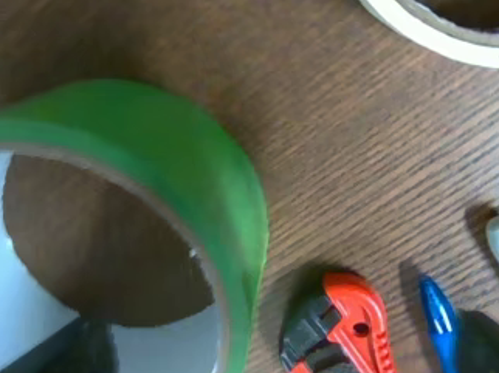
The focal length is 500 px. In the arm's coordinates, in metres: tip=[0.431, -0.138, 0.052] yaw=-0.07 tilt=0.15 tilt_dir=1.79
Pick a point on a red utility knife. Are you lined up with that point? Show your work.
Red utility knife: at (338, 359)
Going straight down, the gripper lands at: (296, 208)
Gap right in the image ≈ 0.014 m
Gap up in the image ≈ -0.046 m
Image right, in the arm's axes = (cos(yaw), sin(yaw)) = (cos(-0.07), sin(-0.07)) = (0.998, -0.070)
Image up, in the arm's axes = (-sin(yaw), cos(yaw)) = (0.070, 0.998)
Move = gap right · image right + gap up · image up = 0.014 · (0.998, -0.070) + (-0.046) · (0.070, 0.998) = (0.011, -0.047) m
New position = tip + move = (0.431, -0.138) + (0.011, -0.047) = (0.442, -0.185) m
Distance to move = √(0.011² + (-0.047)²) = 0.048 m
Lined up (within 0.02 m)? 0.048 ≥ 0.02, so no
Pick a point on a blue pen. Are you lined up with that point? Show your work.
Blue pen: at (440, 314)
Going straight down, the gripper lands at: (296, 208)
Gap right in the image ≈ 0.044 m
Gap up in the image ≈ -0.030 m
Image right, in the arm's axes = (cos(yaw), sin(yaw)) = (cos(-0.07), sin(-0.07)) = (0.998, -0.070)
Image up, in the arm's axes = (-sin(yaw), cos(yaw)) = (0.070, 0.998)
Move = gap right · image right + gap up · image up = 0.044 · (0.998, -0.070) + (-0.030) · (0.070, 0.998) = (0.042, -0.033) m
New position = tip + move = (0.431, -0.138) + (0.042, -0.033) = (0.473, -0.171) m
Distance to move = √(0.042² + (-0.033)²) = 0.053 m
Lined up (within 0.02 m)? 0.053 ≥ 0.02, so no
